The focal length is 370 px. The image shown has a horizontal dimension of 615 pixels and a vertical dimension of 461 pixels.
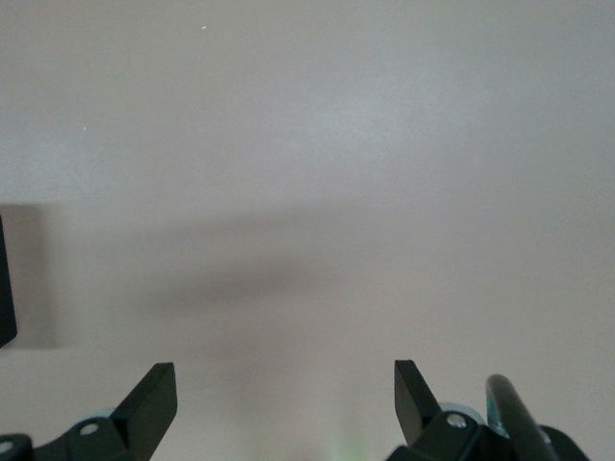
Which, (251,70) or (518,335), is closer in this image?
(251,70)

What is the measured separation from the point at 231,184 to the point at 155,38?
0.24 meters

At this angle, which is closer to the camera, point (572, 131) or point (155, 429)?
point (155, 429)

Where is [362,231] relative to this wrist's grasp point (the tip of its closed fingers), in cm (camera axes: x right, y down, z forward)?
(9.5, -6.0, 43.0)

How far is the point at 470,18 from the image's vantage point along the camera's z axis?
1.750ft

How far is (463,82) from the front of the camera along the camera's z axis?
550mm

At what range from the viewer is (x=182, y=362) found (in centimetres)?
63.9

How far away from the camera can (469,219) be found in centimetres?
58.7

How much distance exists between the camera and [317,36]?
54.1 centimetres

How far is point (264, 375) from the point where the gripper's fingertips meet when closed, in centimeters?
51.7

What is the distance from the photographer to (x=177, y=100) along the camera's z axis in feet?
1.84

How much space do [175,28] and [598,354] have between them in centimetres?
85.9

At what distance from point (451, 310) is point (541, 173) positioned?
25.8 centimetres

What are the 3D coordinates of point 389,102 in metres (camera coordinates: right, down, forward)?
(0.120, -0.195, 0.557)

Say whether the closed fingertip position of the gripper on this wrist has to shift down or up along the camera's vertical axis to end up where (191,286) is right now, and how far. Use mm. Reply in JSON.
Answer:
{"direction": "down", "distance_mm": 31}

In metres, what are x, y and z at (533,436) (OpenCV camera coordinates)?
(0.060, 0.055, 0.099)

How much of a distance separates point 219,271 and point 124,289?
16.5cm

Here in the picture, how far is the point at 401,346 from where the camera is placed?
2.060 feet

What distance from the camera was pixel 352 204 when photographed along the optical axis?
58.6cm

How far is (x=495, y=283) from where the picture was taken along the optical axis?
60.6 centimetres

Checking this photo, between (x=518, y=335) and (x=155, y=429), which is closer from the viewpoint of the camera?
(x=155, y=429)

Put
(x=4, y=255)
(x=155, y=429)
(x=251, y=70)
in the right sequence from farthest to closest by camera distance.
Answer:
(x=4, y=255) > (x=251, y=70) > (x=155, y=429)

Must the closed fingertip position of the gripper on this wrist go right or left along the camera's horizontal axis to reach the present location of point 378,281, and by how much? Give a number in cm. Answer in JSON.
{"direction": "right", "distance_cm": 12.2}

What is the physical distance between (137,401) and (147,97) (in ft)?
1.79

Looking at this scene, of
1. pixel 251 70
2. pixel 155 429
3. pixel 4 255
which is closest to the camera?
pixel 155 429

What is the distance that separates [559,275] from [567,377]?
187 mm

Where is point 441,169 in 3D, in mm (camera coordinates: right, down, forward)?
(204, -97, 574)
